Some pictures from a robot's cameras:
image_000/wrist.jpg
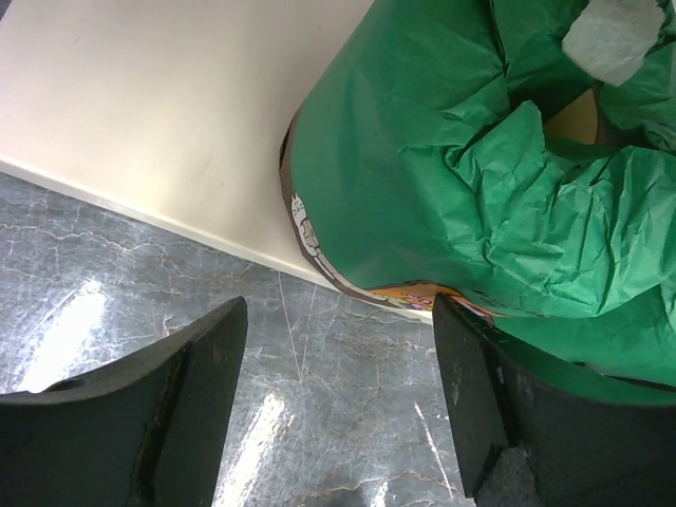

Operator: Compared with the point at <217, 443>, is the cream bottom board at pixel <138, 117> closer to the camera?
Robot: nope
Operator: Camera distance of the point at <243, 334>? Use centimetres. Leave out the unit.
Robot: 14.6
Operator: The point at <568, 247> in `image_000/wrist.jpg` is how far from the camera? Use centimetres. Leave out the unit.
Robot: 10.0
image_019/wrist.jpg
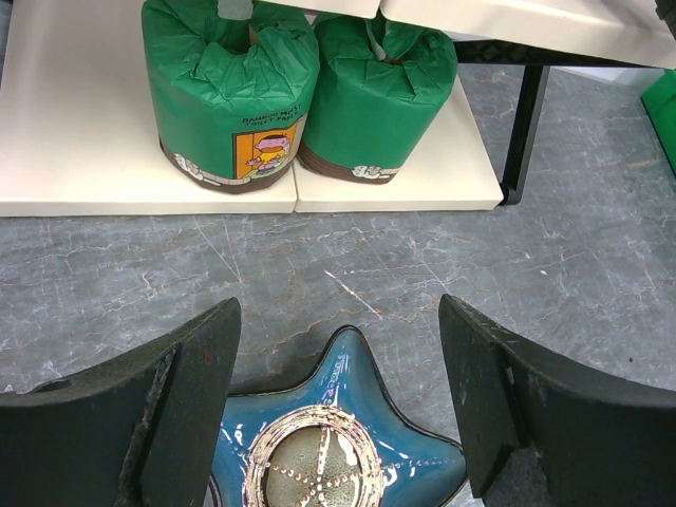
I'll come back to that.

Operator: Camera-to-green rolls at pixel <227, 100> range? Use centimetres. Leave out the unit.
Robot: 25.0
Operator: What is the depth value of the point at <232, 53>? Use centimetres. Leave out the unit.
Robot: 27.9
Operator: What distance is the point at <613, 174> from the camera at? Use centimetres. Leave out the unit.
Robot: 57.5
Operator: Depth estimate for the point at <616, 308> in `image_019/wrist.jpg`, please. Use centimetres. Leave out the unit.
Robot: 47.7
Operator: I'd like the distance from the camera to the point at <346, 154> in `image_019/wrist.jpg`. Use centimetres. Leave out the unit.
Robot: 35.5
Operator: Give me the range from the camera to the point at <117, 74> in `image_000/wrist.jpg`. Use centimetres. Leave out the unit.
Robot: 17.3
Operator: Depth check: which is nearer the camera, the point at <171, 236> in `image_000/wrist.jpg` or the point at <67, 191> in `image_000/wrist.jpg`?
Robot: point at <67, 191> in `image_000/wrist.jpg`
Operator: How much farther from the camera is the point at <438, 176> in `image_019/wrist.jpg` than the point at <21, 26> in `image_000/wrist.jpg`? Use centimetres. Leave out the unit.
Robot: 27.4
